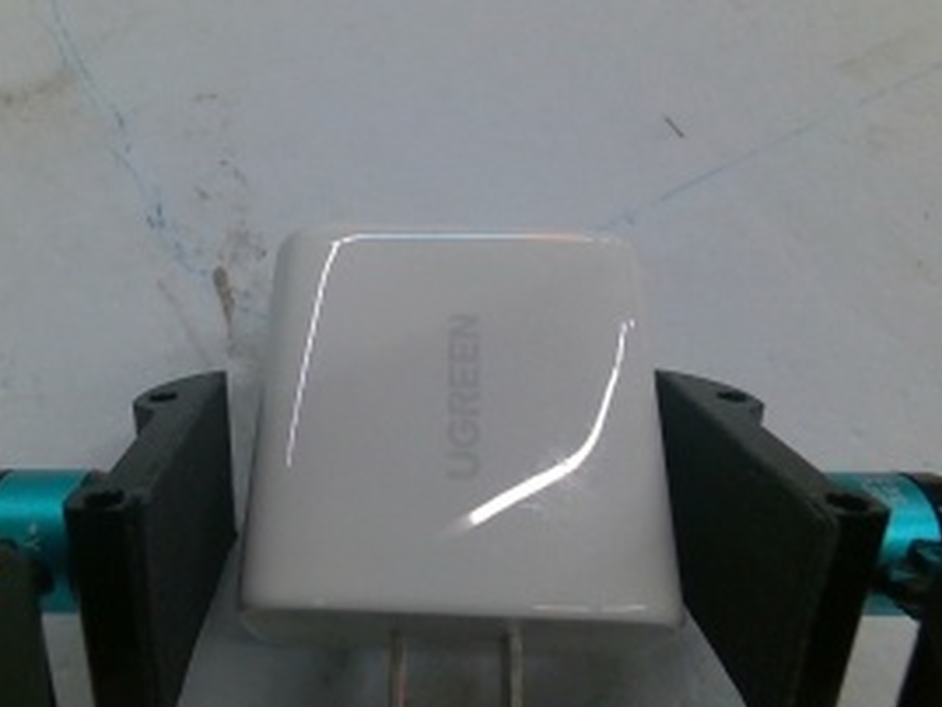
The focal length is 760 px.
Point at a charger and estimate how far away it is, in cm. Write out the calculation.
Location: (460, 498)
Endpoints: (251, 502), (668, 512)
Apparent span = sqrt((668 - 251)^2 + (512 - 502)^2) = 417 px
True span: about 4.3 cm
Depth = focal length * true span / apparent span = 760 * 4.3 / 417 = 7.8 cm
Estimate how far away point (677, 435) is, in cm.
8.8
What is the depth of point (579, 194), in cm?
13.2
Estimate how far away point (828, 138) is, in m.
0.14
